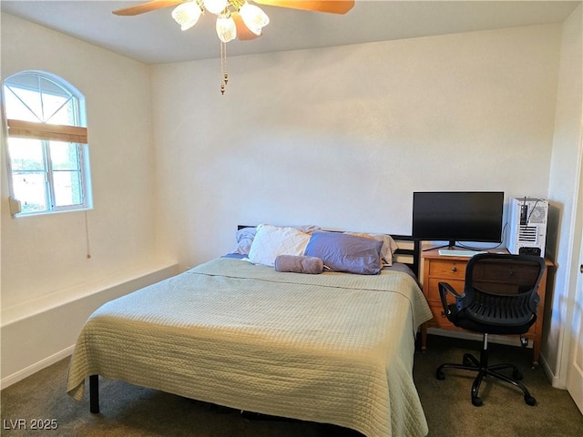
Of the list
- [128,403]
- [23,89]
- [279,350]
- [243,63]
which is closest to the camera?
[279,350]

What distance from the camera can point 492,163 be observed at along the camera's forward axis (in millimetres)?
3068

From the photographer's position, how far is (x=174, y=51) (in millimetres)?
3533

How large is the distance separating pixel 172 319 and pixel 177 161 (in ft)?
7.97

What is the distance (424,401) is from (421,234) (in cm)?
129

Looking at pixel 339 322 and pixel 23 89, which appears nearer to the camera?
pixel 339 322

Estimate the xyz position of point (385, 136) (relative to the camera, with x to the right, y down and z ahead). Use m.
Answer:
(0.84, -0.74, 3.30)

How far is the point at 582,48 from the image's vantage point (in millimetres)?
2402

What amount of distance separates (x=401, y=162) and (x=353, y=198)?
0.53 meters

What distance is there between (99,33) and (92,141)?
94cm

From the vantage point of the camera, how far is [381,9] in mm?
2598

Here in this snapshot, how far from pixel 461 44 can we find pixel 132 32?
270cm

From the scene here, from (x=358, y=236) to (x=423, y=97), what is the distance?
1.32 meters

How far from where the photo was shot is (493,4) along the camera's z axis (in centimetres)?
251

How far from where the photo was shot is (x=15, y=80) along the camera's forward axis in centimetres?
286

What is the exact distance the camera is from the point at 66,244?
3227 millimetres

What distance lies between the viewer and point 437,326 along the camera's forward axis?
114 inches

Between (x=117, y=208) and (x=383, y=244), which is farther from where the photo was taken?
(x=117, y=208)

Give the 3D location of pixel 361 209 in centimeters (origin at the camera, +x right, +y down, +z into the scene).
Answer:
(65, -8, 346)

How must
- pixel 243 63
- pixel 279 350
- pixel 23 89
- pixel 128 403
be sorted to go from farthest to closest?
pixel 243 63 → pixel 23 89 → pixel 128 403 → pixel 279 350

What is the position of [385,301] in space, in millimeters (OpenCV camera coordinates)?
(573, 506, 2248)

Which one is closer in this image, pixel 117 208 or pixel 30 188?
pixel 30 188

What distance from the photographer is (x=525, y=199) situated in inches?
108
